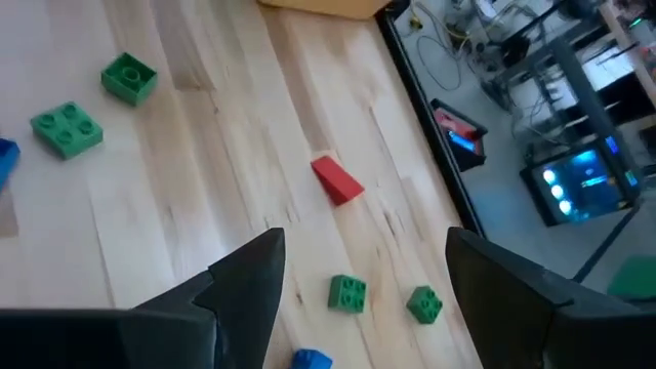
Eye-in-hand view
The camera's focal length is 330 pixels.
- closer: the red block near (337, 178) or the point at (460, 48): The red block near (337, 178)
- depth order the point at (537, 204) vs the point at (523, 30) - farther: The point at (523, 30)
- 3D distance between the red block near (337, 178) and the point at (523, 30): 3.53m
